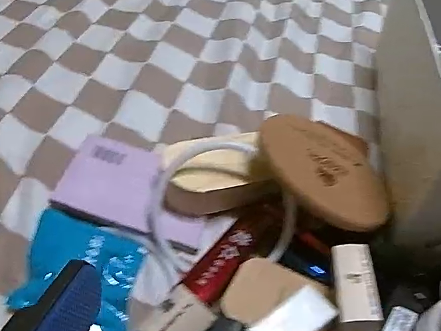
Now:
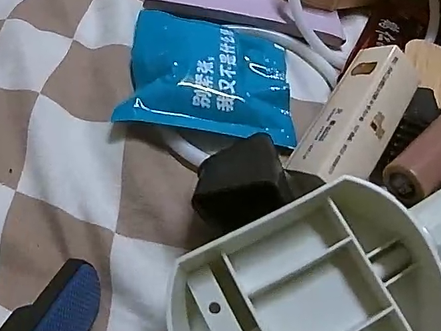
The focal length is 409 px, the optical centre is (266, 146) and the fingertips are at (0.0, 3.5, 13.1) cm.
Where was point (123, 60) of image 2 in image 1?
[24, 251]
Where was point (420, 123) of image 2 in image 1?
out of view
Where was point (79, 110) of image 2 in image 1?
out of view
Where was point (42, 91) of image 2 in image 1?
out of view
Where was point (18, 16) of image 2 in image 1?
out of view
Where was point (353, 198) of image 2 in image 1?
out of view
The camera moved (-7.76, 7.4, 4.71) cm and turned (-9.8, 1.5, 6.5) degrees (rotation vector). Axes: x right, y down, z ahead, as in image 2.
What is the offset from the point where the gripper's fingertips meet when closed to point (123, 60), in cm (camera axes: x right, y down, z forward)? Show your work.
Same point in image 1: (24, 251)
Lens distortion: too large to triangulate
Depth by eye: about 15.4 cm
Right of the camera: about -5.7 cm
Down from the camera: about -3.5 cm
Offset = (right, down, depth) - fingertips = (-5.7, -3.5, 15.4) - (0.0, 3.5, 13.1) = (-5.7, -7.0, 2.3) cm
Between the fingers? no
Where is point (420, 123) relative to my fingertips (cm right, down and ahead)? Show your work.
Same point in image 1: out of view, so can't triangulate
Depth by eye: about 13.6 cm
Right of the camera: about 5.4 cm
Down from the camera: about -0.8 cm
Offset = (right, down, depth) - fingertips = (5.4, -0.8, 13.6) - (0.0, 3.5, 13.1) = (5.4, -4.3, 0.5) cm
Between the fingers? no
